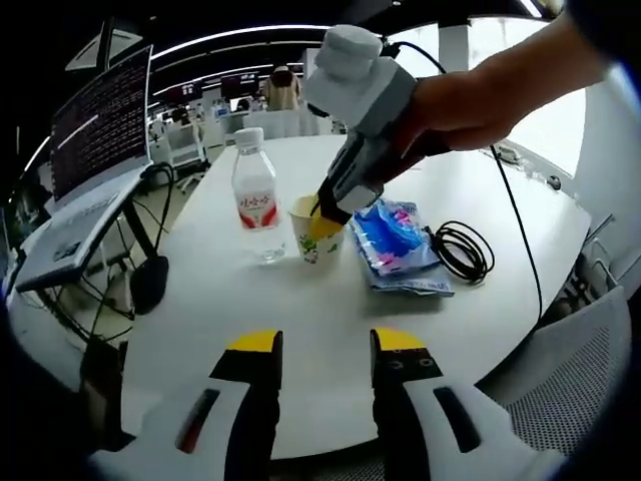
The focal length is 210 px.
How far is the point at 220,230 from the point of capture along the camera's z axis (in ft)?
1.142

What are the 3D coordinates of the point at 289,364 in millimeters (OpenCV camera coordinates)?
(-35, 120, 175)

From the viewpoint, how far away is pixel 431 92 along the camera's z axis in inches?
4.20

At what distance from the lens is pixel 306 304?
0.234m

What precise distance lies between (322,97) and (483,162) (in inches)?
48.68

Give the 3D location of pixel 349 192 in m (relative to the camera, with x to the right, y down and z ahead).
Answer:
(0.018, -0.036, 0.165)

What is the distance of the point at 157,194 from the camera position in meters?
2.374

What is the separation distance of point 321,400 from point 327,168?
0.569 meters

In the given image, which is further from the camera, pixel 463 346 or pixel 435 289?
pixel 435 289

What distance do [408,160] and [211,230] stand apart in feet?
1.109

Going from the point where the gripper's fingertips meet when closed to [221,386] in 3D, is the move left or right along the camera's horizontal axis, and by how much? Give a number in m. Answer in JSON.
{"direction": "left", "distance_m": 0.037}

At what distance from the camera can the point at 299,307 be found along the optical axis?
230 mm

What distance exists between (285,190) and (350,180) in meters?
0.336

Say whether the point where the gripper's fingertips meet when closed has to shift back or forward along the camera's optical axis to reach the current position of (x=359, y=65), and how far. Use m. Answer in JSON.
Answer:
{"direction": "back", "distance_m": 0.024}

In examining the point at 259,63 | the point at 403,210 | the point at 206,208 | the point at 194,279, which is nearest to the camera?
the point at 194,279

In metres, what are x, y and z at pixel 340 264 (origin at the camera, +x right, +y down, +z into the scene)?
(0.019, 0.034, 0.286)

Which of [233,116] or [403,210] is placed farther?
[233,116]

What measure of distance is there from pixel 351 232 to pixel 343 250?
45 millimetres

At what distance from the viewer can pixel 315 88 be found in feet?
0.401

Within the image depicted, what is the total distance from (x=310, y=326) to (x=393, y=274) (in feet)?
0.384

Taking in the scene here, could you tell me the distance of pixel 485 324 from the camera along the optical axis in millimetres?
195

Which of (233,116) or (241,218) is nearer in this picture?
(241,218)

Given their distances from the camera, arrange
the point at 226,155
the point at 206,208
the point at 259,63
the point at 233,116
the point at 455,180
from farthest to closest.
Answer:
the point at 259,63
the point at 233,116
the point at 226,155
the point at 455,180
the point at 206,208

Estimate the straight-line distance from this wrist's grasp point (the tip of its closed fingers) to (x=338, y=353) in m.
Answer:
0.089

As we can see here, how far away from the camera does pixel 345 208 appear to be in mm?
178

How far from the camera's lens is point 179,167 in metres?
2.195

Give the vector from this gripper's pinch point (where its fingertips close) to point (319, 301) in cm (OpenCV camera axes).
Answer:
(-0.5, 2.2, 11.4)
